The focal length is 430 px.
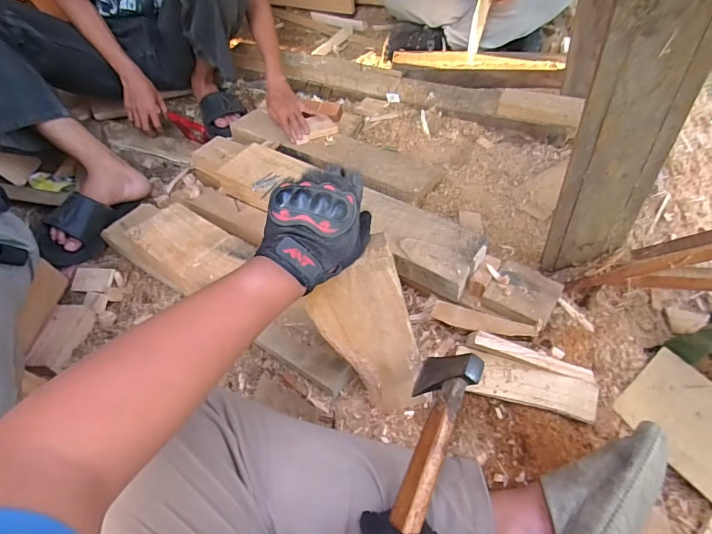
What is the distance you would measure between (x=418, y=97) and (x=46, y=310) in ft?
3.328

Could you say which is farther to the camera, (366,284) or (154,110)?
(154,110)

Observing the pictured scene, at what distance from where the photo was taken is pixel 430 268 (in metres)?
0.699

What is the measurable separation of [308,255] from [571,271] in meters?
0.496

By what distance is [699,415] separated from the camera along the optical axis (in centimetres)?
66.2

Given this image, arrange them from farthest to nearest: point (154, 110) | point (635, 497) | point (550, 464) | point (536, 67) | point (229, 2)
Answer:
point (536, 67) > point (154, 110) > point (229, 2) > point (550, 464) > point (635, 497)

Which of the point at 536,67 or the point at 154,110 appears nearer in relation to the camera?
the point at 154,110

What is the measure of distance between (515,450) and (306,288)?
0.405 meters

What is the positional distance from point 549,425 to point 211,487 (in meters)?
0.474

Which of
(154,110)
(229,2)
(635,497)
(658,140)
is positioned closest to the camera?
(635,497)

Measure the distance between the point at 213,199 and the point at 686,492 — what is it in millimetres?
988

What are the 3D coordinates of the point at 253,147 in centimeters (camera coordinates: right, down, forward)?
(-22.5, -26.5, 96.3)

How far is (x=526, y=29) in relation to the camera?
137.2 cm

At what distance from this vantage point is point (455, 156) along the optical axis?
1.125 m

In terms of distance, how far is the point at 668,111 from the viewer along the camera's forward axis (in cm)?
47.6

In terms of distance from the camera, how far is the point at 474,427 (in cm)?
62.2

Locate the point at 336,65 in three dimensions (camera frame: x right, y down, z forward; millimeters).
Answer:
(-54, -594, 1263)

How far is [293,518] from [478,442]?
28.9 cm

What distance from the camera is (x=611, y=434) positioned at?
0.616 m

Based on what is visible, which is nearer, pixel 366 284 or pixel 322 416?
pixel 366 284

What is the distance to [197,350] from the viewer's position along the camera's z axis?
346mm

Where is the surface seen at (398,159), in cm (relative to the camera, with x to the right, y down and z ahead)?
(10.2, -25.4, 100.0)

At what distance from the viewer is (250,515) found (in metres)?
0.435
